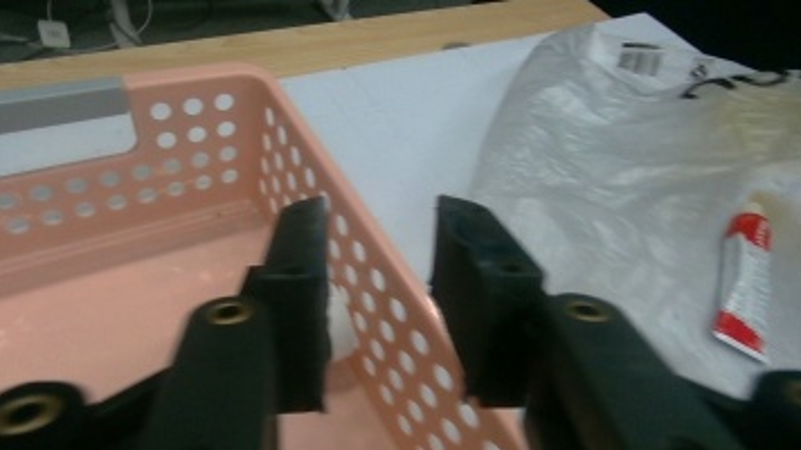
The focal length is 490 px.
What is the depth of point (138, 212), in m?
0.257
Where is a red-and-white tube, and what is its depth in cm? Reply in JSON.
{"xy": [748, 244], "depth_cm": 32.6}
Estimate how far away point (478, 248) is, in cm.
9.1
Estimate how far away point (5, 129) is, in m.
0.199
